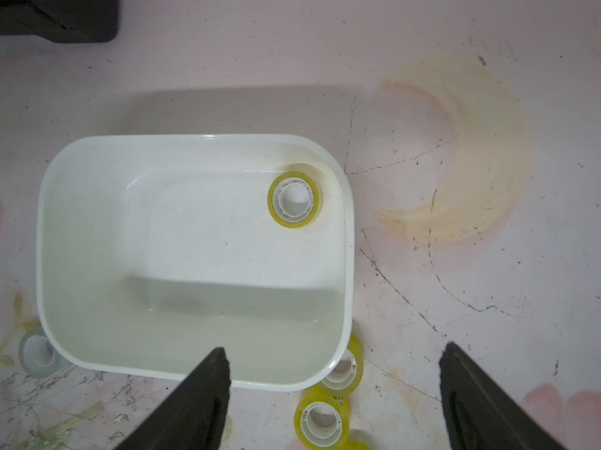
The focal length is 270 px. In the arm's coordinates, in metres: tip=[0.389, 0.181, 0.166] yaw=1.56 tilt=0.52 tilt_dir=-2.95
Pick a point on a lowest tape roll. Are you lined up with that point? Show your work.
Lowest tape roll: at (323, 436)
Spot straight below the gripper: (348, 294)
Error right in the picture ≈ -0.024 m
Error up in the picture ≈ -0.130 m
Picture right, in the arm's axes = (cos(yaw), sin(yaw)) = (cos(1.56), sin(1.56)) = (0.011, 1.000)
Picture up, in the arm's axes = (-sin(yaw), cos(yaw)) = (-1.000, 0.011)
Move = error right * picture right + error up * picture up = -0.024 * (0.011, 1.000) + (-0.130) * (-1.000, 0.011) = (0.130, -0.025) m
Goal = tip + move = (0.389, 0.181) + (0.130, -0.025) = (0.519, 0.156) m
Length of the move = sqrt(0.130^2 + (-0.025)^2) = 0.132 m
Lined up (within 0.02 m)? 0.132 >= 0.02, so no
